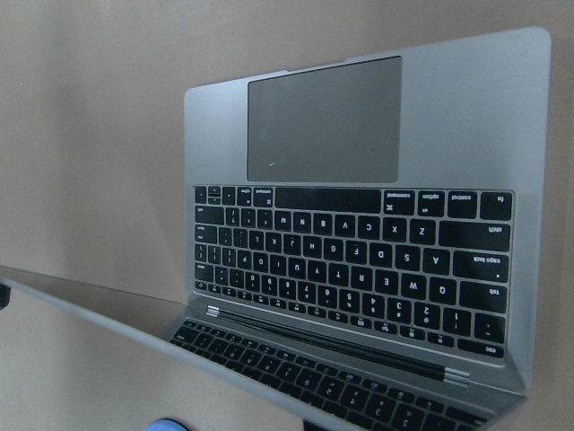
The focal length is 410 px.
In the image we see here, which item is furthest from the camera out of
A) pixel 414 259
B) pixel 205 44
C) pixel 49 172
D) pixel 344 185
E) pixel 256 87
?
pixel 49 172

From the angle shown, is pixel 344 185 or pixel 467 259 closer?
pixel 467 259

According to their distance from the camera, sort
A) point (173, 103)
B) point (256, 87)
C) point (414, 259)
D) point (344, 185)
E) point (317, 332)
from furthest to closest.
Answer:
point (173, 103)
point (256, 87)
point (317, 332)
point (344, 185)
point (414, 259)

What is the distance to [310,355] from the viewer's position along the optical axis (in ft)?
1.050

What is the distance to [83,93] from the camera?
1.713 ft

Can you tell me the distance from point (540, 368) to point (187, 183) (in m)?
0.321

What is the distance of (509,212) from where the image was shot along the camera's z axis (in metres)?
0.243

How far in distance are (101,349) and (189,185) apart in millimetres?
276

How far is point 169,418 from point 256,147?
31.8cm

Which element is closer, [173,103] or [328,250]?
[328,250]

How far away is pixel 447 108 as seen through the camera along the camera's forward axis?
0.260 m

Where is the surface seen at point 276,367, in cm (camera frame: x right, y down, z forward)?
(-0.8, 11.1, 30.0)

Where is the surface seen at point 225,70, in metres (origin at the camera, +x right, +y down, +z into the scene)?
(-0.057, -0.131, 0.379)

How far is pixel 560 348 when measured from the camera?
9.38 inches

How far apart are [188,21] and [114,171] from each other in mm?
196

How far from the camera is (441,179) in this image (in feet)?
0.869

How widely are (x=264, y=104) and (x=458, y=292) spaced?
0.208 meters

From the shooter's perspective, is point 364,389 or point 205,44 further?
point 205,44

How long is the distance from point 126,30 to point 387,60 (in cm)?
32.3

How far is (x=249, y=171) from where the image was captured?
1.179 feet

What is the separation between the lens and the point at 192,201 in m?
0.405

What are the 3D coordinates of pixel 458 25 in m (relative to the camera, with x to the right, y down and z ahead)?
(0.108, -0.119, 0.261)

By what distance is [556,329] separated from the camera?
23.9cm
